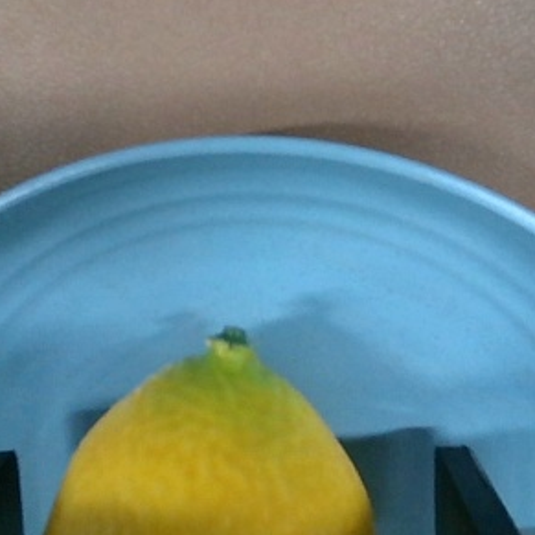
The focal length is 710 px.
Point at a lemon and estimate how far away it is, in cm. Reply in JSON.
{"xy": [204, 510], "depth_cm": 11.1}
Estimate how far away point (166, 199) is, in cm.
13.9
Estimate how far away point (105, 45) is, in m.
0.149
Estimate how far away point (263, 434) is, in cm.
12.0
